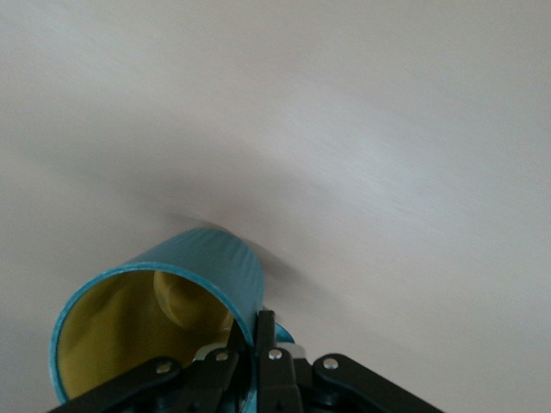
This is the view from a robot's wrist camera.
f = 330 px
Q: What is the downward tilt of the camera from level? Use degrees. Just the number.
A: 84
